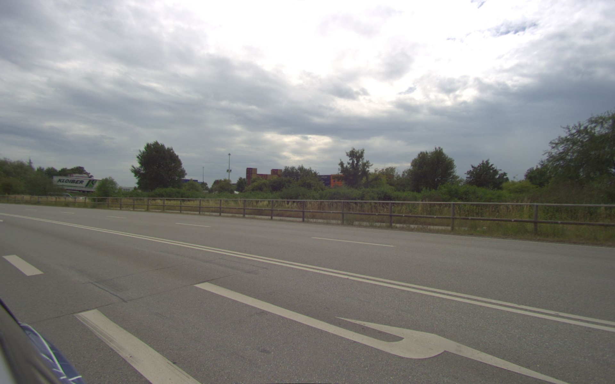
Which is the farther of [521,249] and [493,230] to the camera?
[493,230]

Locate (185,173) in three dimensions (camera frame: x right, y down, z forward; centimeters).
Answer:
(-2636, -389, 7185)

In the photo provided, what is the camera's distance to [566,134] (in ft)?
62.2

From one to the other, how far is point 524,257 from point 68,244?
12373 mm

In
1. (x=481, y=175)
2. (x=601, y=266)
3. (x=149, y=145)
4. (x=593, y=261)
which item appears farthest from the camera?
(x=149, y=145)

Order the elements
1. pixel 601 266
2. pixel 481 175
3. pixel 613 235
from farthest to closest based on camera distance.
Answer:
pixel 481 175
pixel 613 235
pixel 601 266

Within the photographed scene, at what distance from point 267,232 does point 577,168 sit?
18.6 m

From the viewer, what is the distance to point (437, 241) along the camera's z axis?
987 cm

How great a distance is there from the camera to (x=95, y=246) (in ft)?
30.0

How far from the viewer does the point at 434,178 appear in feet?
183

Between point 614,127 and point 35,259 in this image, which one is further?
point 614,127

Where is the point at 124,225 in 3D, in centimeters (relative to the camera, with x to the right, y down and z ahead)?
(-881, 166, 1582)

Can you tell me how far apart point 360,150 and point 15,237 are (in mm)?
38689

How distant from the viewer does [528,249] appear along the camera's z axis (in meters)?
8.27

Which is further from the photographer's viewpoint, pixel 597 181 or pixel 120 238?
pixel 597 181

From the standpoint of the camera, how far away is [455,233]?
11.5 meters

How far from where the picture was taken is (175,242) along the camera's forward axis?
9908 millimetres

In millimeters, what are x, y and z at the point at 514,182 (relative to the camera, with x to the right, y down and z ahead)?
(30429, -1154, 46005)

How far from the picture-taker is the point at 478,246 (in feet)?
28.4

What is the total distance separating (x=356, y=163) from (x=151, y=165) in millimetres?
44662

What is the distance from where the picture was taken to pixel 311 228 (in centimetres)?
1402

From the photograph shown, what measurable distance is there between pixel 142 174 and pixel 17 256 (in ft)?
218

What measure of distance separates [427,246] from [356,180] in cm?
3569
